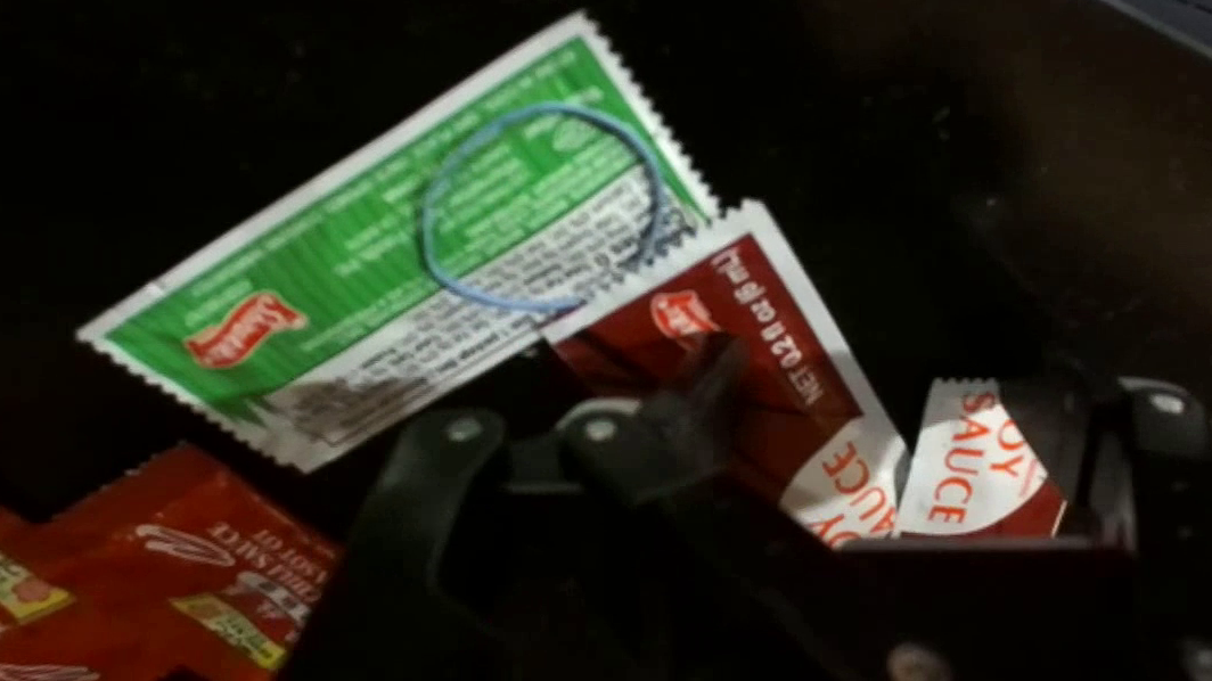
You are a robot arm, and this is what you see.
depth at the small flat green-and-white sachet	13.5 cm
the small flat green-and-white sachet est. width	4.4 cm
the small flat green-and-white sachet measured length	9.5 cm
